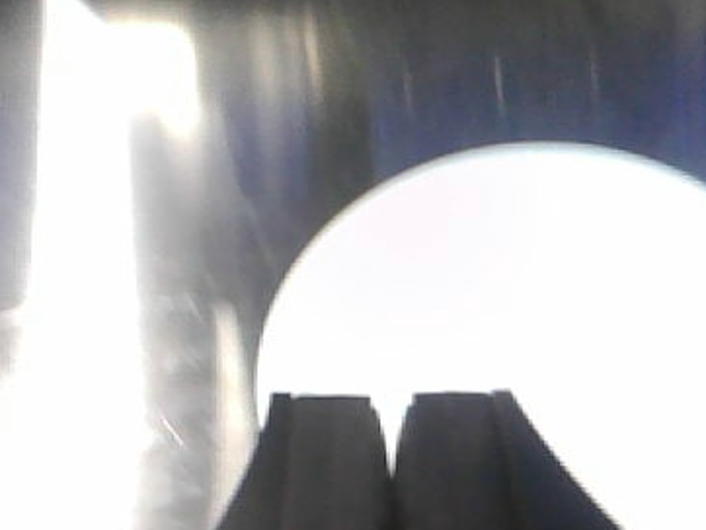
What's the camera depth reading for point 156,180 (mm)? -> The camera is 441 millimeters from point 156,180.
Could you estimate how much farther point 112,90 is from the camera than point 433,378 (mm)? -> That's about 155 millimeters.
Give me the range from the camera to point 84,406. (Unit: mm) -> About 367 millimeters.
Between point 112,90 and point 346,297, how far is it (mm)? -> That's roughly 204 millimeters.
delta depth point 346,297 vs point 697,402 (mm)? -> The gap is 48 millimeters.
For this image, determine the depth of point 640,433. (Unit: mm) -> Estimated at 313 millimeters.
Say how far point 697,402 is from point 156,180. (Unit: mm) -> Straight line: 251 millimeters.
